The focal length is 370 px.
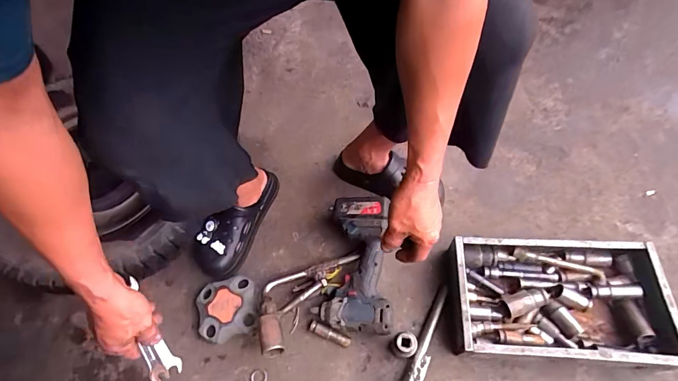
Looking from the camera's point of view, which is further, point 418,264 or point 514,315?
point 418,264

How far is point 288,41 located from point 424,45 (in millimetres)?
793

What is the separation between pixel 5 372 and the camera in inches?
26.86

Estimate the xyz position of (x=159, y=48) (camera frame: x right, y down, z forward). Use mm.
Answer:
(-192, -151, 399)

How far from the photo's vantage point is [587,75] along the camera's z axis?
104.4 centimetres

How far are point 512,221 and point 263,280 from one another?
537 millimetres

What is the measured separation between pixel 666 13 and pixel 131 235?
4.902ft

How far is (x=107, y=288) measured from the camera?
41.5 cm

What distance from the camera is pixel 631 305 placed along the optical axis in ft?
2.19

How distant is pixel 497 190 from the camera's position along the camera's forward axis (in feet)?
2.73

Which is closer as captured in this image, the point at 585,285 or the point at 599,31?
the point at 585,285

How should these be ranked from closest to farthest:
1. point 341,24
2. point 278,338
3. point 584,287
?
point 278,338 → point 584,287 → point 341,24

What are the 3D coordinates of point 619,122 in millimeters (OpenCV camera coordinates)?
(705, -171, 936)

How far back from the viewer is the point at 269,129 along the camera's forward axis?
0.93 m

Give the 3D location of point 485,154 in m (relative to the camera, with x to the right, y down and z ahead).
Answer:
(0.215, -0.052, 0.550)

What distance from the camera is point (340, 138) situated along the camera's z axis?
0.90m

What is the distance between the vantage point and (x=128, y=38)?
384mm

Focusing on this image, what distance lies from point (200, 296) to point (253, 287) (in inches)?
4.03

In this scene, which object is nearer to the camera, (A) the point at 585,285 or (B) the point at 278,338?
(B) the point at 278,338

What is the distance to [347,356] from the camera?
677 mm

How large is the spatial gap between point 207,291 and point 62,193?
16.74 inches

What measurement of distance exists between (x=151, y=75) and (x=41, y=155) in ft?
0.44

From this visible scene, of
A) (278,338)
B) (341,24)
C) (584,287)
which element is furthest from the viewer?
(341,24)
